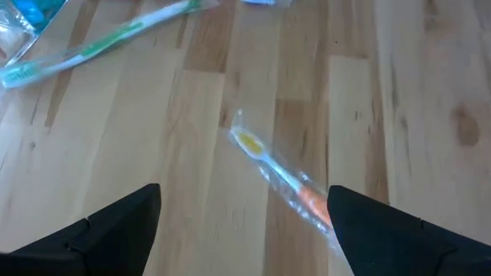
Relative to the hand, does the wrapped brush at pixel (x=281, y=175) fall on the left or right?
Right, no doubt.
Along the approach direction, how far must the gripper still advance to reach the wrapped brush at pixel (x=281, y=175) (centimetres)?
8.8 centimetres or so.
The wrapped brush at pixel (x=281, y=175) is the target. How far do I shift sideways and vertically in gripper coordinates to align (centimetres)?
You'd move 3.2 centimetres to the right and 2.9 centimetres down.
